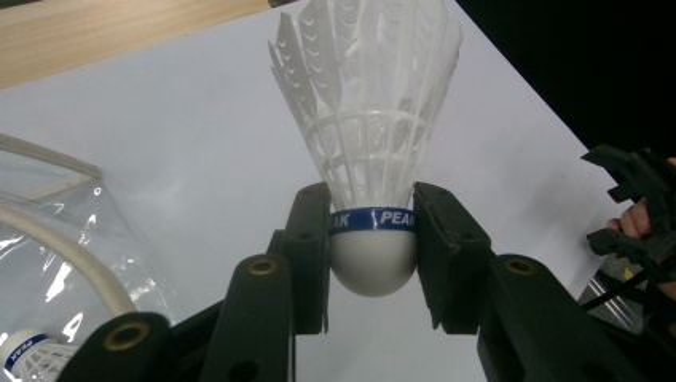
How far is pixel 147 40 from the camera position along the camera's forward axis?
0.370m

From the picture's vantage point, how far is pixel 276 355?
4.9 centimetres

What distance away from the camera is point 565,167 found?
1.570 feet

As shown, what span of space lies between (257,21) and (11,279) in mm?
334

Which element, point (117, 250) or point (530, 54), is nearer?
point (117, 250)

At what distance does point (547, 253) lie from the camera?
0.416 metres

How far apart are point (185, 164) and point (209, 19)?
200mm

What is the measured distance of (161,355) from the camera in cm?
5.4

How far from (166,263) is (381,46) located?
272 millimetres

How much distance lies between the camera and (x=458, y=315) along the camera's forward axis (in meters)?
0.078

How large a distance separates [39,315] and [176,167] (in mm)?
146

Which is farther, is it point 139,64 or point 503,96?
point 503,96

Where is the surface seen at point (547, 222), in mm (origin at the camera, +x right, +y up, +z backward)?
(263, -39, -434)

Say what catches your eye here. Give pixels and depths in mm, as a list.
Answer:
- shuttlecock [367,112]: 79 mm

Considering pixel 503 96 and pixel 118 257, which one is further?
pixel 503 96

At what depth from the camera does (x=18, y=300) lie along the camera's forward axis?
24.6cm

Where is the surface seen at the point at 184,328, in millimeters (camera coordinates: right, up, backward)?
(-28, -25, -63)

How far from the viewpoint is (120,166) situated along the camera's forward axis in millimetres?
299
